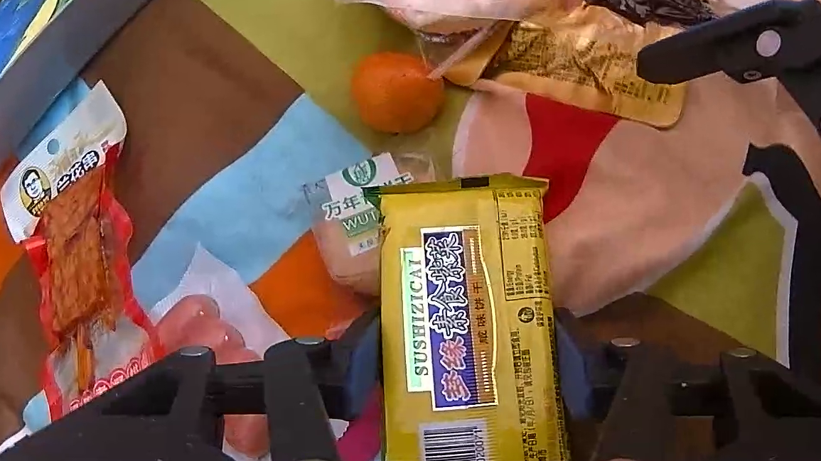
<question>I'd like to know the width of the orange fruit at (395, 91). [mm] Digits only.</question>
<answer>38</answer>
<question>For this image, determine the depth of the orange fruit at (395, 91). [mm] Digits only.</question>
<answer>199</answer>
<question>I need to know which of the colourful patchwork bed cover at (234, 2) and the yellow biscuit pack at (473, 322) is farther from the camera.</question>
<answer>colourful patchwork bed cover</answer>
